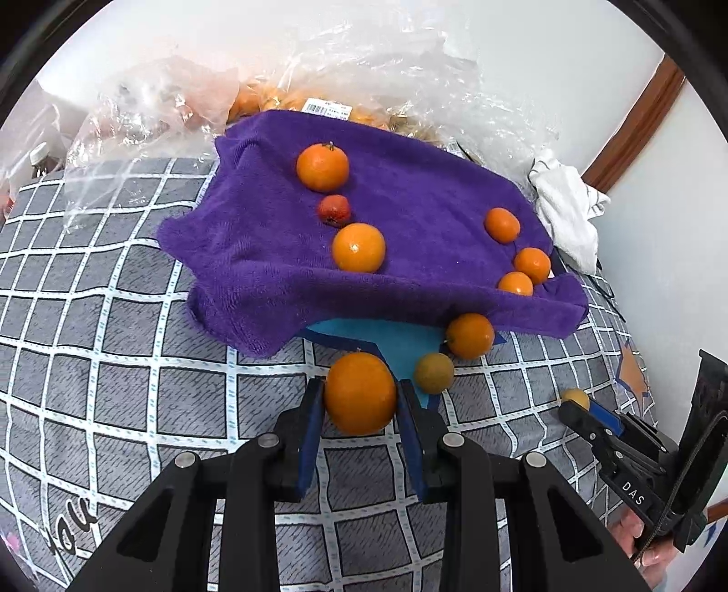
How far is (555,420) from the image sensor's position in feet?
0.60

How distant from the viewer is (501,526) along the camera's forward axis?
0.389ft

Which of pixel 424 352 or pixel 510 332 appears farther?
pixel 510 332

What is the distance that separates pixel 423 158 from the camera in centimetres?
27.8

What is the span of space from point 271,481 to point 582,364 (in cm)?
31.8

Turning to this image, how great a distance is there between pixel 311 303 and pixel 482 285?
0.16 meters

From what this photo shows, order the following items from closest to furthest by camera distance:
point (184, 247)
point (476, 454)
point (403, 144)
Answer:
point (476, 454) < point (184, 247) < point (403, 144)

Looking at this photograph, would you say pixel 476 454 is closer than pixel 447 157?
Yes

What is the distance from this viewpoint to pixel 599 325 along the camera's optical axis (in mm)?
289

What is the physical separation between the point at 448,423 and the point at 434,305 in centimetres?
7.2

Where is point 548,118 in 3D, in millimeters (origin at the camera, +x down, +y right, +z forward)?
(-387, 369, 349)

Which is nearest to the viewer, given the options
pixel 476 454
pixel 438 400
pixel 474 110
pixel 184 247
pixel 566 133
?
pixel 476 454

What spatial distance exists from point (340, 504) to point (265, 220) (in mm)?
163

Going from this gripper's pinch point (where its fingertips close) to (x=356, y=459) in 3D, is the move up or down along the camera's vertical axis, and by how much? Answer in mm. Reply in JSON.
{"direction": "down", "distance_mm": 38}

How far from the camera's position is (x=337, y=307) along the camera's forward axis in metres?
0.14

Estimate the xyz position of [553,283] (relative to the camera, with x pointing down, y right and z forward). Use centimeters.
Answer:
(-3.7, 22.1, 26.1)

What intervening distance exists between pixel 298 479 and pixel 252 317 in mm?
80

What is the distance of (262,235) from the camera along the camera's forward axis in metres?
0.15

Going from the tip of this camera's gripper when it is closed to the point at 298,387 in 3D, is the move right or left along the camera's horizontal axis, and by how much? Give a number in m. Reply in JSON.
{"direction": "left", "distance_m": 0.031}

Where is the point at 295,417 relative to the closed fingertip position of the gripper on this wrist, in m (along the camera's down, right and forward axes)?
(-0.001, -0.021, -0.044)

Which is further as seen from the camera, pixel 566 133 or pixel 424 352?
pixel 566 133

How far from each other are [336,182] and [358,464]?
0.20m

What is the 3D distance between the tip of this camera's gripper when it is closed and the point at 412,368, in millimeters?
50

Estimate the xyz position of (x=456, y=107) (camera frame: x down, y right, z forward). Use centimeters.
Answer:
(-30.5, 14.1, 30.8)

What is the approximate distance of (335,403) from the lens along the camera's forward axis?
105mm

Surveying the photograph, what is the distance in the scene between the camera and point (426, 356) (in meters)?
0.16

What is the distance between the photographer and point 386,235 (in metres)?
0.21
